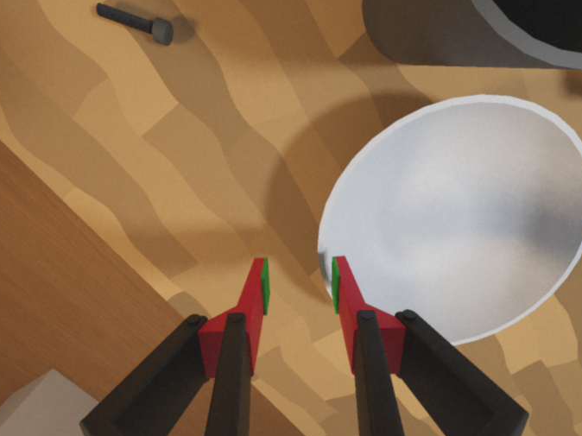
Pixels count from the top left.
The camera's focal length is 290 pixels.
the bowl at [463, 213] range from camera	186 mm
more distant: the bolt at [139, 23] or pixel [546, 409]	pixel [546, 409]
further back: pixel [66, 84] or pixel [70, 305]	pixel [70, 305]
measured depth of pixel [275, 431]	1442 mm
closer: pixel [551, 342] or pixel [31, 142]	pixel [31, 142]
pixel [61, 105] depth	166 mm
